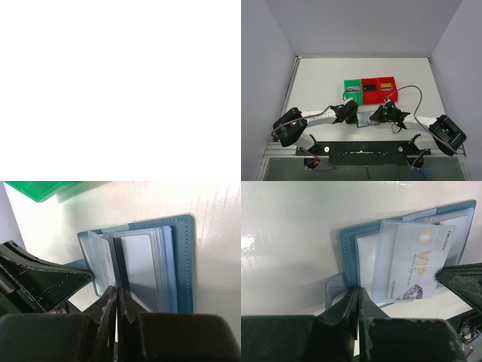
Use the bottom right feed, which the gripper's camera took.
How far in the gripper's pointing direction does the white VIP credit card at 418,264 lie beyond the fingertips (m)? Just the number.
0.015
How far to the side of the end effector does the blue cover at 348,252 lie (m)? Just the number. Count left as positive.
+0.008
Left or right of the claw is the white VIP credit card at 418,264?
right
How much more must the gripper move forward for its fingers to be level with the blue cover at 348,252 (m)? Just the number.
0.009
